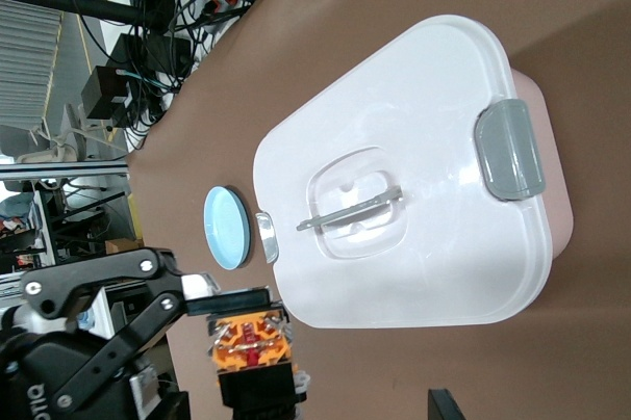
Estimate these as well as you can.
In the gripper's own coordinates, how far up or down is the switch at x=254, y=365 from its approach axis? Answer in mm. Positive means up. +15
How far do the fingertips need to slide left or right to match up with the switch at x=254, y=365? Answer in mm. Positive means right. -22
